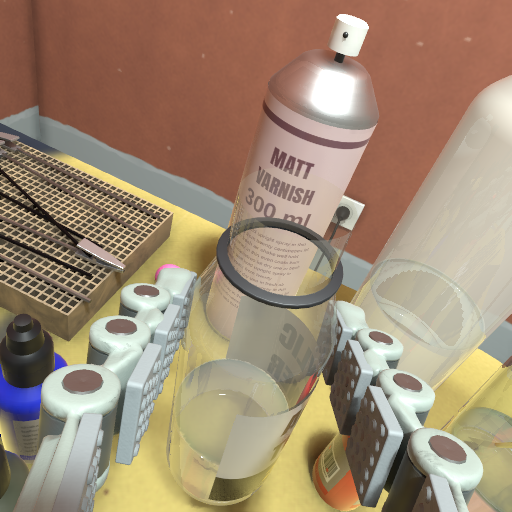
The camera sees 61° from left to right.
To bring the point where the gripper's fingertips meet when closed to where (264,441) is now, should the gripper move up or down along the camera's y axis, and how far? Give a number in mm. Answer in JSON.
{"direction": "down", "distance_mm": 38}

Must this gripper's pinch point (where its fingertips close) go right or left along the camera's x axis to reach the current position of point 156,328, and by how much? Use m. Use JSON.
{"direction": "left", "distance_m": 0.027}

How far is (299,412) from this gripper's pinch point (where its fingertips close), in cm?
3.1

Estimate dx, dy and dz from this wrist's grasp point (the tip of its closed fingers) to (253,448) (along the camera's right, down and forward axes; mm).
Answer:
(-1, 41, 6)

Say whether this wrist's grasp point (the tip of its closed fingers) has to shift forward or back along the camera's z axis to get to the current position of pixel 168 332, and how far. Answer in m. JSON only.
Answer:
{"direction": "back", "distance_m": 0.032}

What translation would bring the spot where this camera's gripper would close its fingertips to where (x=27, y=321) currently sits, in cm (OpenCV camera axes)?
(-8.2, -0.4, 0.9)

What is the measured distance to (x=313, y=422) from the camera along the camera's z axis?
10.07 inches

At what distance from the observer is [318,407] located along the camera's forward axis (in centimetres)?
26.4

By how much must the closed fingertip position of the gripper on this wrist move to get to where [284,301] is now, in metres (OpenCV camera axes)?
(0.007, -0.015, -0.033)

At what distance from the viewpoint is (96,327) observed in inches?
4.24

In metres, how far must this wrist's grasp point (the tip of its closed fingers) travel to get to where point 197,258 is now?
0.192

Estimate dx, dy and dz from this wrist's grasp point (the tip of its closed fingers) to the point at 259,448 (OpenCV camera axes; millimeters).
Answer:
(1, 41, 7)

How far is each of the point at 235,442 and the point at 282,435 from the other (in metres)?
0.018

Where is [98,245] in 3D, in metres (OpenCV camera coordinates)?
(-0.101, -0.007, 0.279)

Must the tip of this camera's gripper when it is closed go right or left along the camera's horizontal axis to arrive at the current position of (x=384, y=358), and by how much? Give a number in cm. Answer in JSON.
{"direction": "right", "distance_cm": 3.8}

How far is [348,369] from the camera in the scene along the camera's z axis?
0.414 feet

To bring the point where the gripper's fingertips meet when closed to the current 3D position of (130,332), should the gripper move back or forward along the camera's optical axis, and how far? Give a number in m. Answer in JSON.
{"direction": "back", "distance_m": 0.039}

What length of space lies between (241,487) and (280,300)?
10.5cm

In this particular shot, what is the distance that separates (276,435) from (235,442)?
1.5 cm

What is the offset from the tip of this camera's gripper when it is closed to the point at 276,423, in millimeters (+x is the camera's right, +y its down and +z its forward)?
(6, 28, -3)
